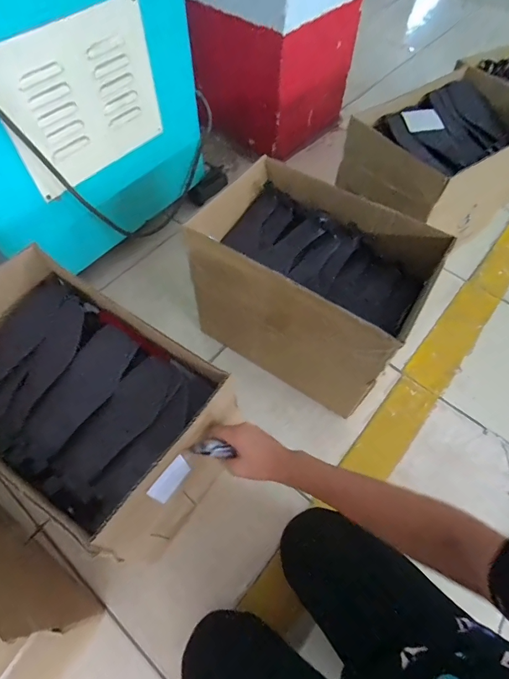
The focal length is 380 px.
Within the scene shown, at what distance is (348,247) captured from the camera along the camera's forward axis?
83.0 cm

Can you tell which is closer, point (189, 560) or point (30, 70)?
point (30, 70)

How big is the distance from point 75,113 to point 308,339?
0.656m

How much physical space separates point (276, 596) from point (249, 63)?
140.5cm

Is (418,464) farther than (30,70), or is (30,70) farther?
(418,464)

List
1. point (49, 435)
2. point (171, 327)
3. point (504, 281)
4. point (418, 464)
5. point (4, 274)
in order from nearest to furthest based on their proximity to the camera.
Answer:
point (49, 435), point (4, 274), point (418, 464), point (171, 327), point (504, 281)

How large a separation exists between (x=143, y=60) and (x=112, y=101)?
0.381 ft

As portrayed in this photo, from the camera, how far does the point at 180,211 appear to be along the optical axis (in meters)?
1.167

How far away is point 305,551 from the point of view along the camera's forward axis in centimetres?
67.0

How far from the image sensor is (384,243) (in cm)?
80.4

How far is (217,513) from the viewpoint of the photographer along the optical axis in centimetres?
80.4

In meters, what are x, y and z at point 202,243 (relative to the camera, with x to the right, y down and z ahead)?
(-0.101, -0.185, 0.740)

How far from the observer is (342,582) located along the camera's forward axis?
0.611 meters

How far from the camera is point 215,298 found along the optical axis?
2.733 ft

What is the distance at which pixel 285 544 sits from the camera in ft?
2.282

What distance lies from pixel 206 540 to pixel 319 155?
1456 millimetres

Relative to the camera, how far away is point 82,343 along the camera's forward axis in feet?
2.066

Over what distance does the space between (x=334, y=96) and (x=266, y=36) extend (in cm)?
40.6

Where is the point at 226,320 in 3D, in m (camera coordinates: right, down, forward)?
(-0.064, -0.044, 0.880)

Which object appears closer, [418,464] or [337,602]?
[337,602]

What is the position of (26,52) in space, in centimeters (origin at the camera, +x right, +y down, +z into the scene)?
(-39.0, -49.1, 65.7)

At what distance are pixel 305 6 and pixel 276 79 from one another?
2.099 ft

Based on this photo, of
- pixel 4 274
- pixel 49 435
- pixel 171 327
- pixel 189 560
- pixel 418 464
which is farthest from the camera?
pixel 171 327
